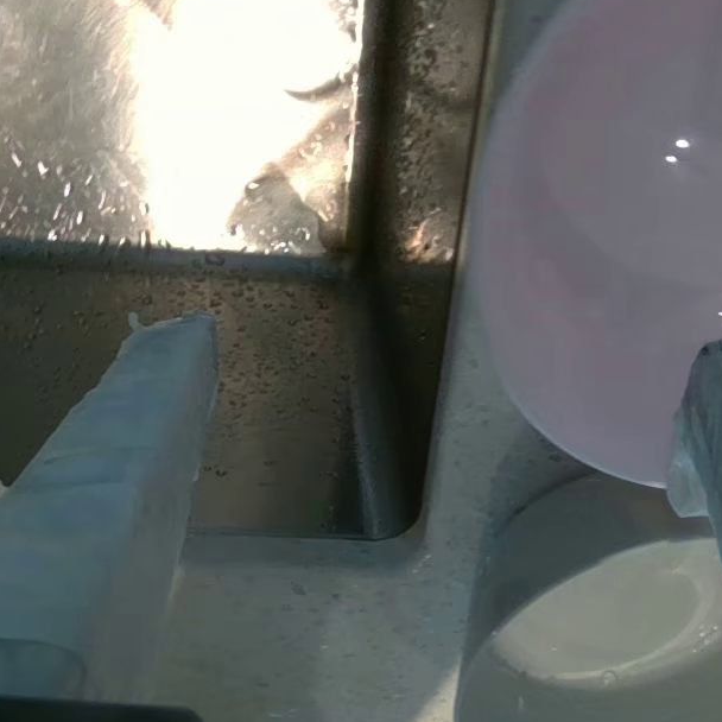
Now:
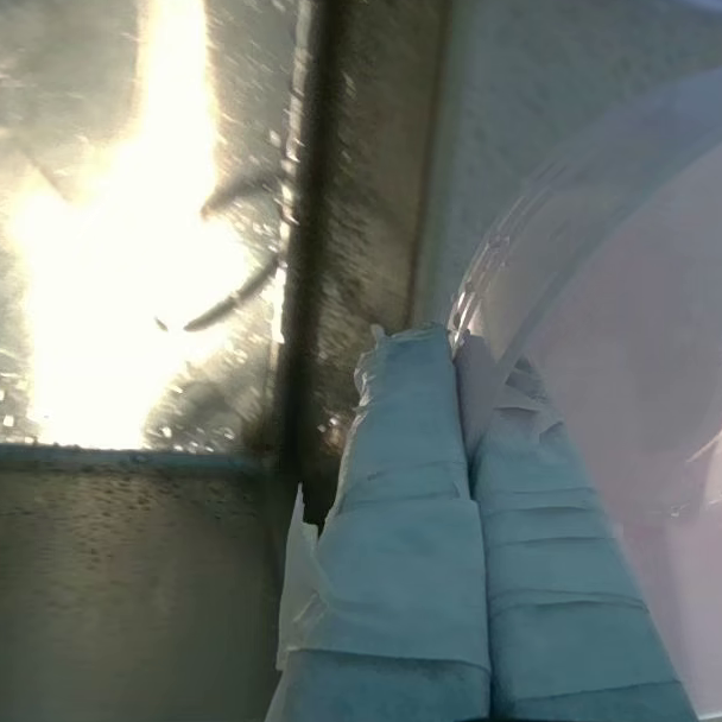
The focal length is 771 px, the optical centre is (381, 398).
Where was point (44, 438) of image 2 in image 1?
[116, 236]
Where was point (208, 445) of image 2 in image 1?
[285, 247]
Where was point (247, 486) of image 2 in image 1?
[323, 290]
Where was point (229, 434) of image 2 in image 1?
[307, 234]
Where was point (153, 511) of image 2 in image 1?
[225, 314]
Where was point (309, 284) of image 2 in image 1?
[387, 60]
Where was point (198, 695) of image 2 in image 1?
[258, 503]
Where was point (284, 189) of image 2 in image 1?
out of view
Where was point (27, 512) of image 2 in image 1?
[100, 312]
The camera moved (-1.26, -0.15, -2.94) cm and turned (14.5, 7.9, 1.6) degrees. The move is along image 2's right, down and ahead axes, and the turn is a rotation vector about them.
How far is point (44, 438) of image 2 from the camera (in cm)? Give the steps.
In image 1: (116, 236)
Lens distortion: small
Corrected for the turn = (116, 236) rotated by (-14.5, -7.9, -1.6) degrees = (-5, 439)
Parallax in x = -5 - 44 = -49 px
Pixels from centre = -5 - 381 = -386 px
Depth = (focal length * move right - pixels from centre * move ahead) / parallax = (771 * (-1.26) - (-386) * (-2.94)) / (-49) = (-971.46 - 1134.84) / (-49) = -2106.3 / (-49) = 43.0 cm
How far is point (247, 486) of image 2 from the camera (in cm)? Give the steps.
In image 1: (323, 290)
Lens distortion: small
Corrected for the turn = (323, 290) rotated by (-14.5, -7.9, -1.6) degrees = (214, 490)
Parallax in x = 214 - 247 = -33 px
Pixels from centre = 214 - 381 = -167 px
Depth = (focal length * move right - pixels from centre * move ahead) / parallax = (771 * (-1.26) - (-167) * (-2.94)) / (-33) = (-971.46 - 490.98) / (-33) = -1462.44 / (-33) = 44.3 cm
